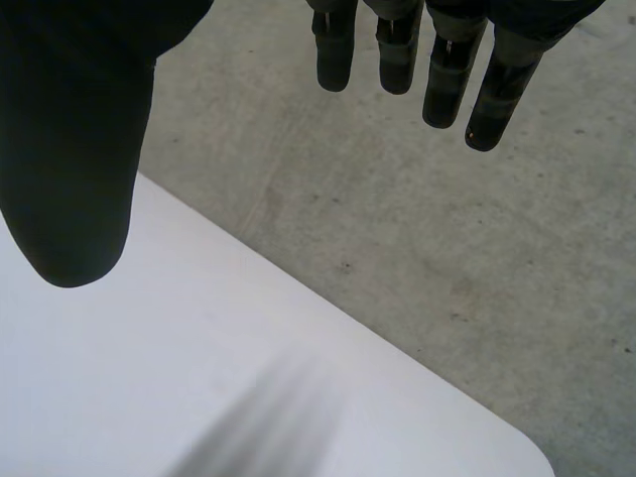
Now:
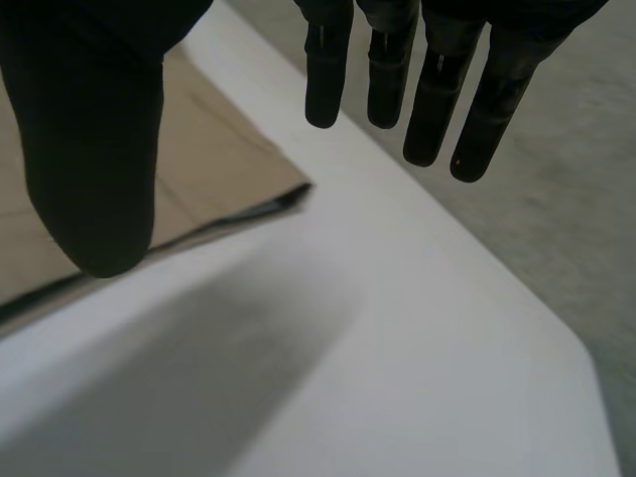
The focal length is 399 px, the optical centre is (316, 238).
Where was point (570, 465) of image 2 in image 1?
out of view
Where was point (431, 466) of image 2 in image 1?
out of view
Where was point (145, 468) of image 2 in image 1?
out of view
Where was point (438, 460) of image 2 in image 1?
out of view
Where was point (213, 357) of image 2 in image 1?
out of view
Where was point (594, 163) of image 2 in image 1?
[497, 274]
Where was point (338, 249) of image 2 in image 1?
[270, 420]
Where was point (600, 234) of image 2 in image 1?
[522, 336]
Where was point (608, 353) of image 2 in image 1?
[565, 451]
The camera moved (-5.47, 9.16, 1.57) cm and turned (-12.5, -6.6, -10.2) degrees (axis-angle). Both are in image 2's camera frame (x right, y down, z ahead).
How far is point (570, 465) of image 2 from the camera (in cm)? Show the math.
In image 1: out of view, so can't triangulate
Depth by eye ≈ 48.6 cm
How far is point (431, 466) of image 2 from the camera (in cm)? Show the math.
In image 1: out of view, so can't triangulate
Depth by eye ≈ 40.1 cm
